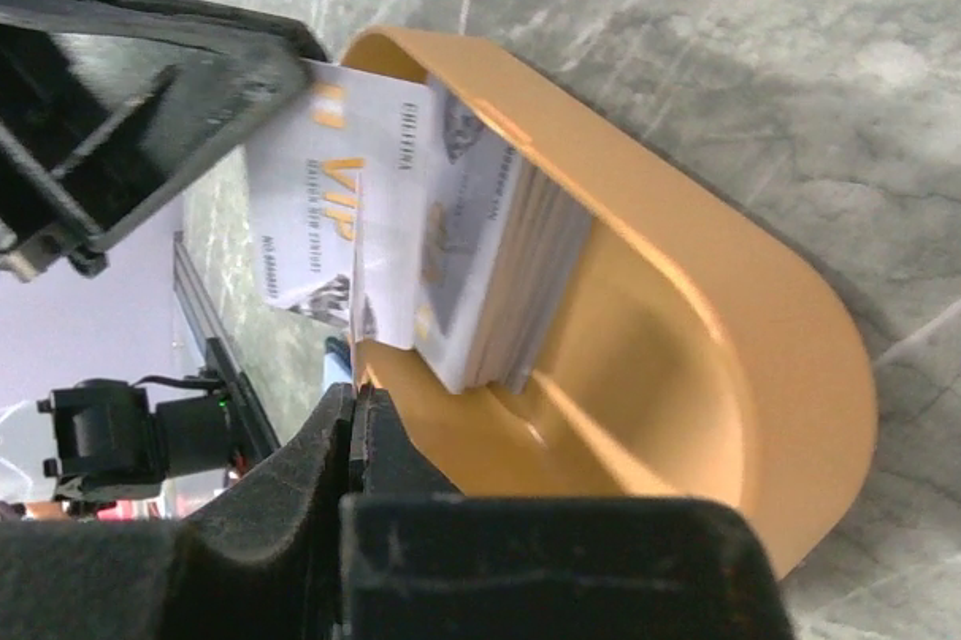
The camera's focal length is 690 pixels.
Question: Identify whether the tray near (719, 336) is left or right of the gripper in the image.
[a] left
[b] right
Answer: b

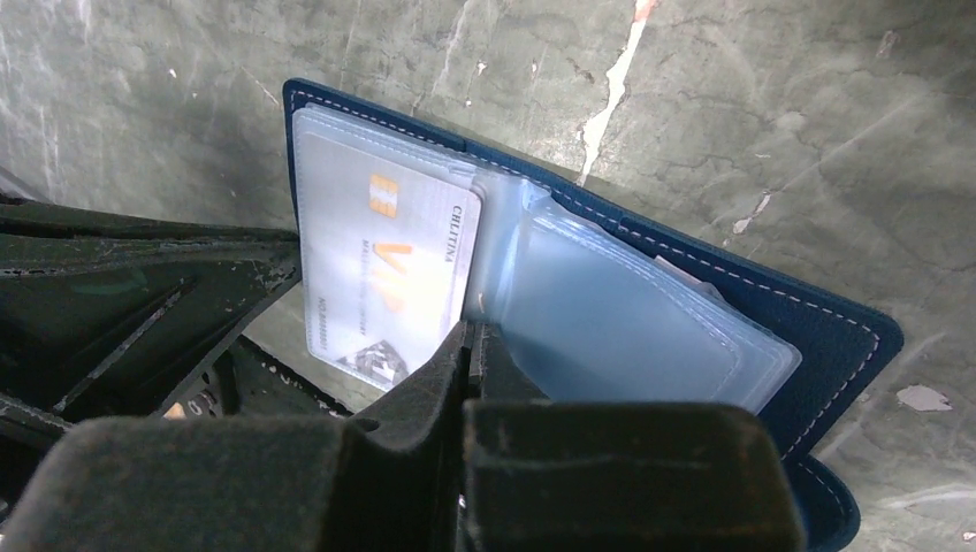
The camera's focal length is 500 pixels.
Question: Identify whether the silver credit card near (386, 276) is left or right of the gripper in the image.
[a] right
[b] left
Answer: b

